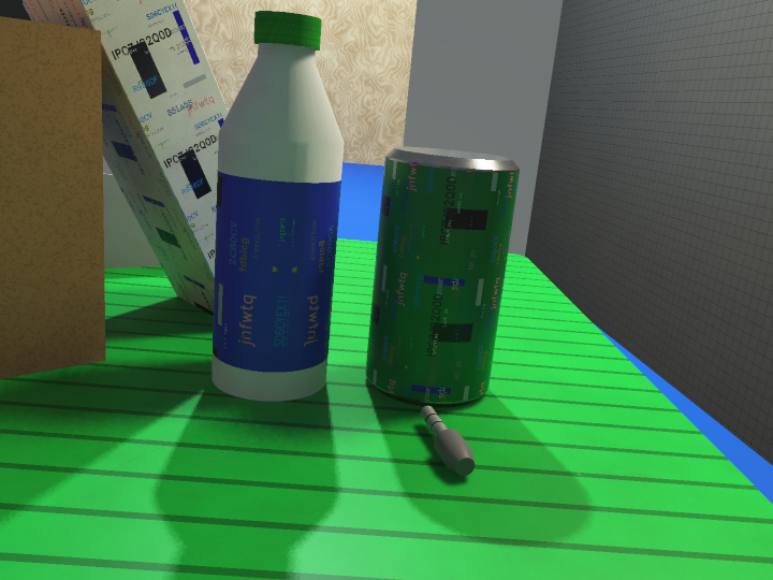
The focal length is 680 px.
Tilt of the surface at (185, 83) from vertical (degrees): 0 degrees
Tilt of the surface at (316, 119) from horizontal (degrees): 65 degrees
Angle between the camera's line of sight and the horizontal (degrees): 15 degrees
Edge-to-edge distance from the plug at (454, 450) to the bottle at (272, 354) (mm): 57 mm
